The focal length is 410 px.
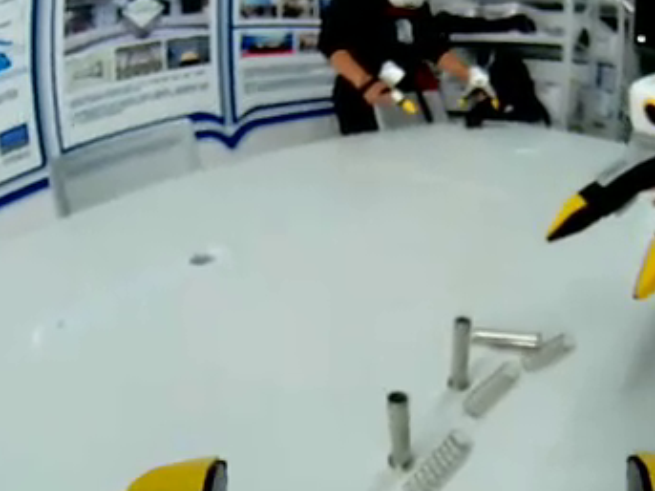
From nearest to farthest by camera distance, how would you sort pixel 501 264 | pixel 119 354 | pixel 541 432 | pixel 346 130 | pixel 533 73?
pixel 541 432
pixel 119 354
pixel 501 264
pixel 346 130
pixel 533 73

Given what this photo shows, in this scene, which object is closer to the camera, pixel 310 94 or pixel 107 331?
pixel 107 331

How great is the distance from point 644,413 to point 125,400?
40.5cm

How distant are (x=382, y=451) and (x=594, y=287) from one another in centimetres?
30.3

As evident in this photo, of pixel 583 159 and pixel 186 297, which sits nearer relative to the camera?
pixel 186 297

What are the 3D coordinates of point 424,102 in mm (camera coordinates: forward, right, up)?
(1645, 398, 627)

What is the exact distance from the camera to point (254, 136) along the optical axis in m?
2.38

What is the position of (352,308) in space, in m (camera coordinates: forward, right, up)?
(0.385, 0.023, -0.060)

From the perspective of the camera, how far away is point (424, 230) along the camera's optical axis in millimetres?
549

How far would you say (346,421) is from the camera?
257 millimetres

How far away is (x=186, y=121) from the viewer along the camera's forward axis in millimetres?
1052

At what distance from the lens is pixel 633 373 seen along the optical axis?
243mm

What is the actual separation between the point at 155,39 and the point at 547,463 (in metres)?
2.28

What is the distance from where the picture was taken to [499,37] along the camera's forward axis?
2.06 meters

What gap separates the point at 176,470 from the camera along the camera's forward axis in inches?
3.61

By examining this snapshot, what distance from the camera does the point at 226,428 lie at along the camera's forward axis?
0.26 m

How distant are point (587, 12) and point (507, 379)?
2888mm

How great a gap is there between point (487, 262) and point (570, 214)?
15.8 cm

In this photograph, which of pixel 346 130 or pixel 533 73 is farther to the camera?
pixel 533 73

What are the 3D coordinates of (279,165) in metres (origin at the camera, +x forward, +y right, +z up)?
(1.021, -0.126, 0.203)

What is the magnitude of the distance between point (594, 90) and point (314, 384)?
3405 millimetres

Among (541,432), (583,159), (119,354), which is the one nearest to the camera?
(541,432)

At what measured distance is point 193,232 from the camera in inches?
24.83
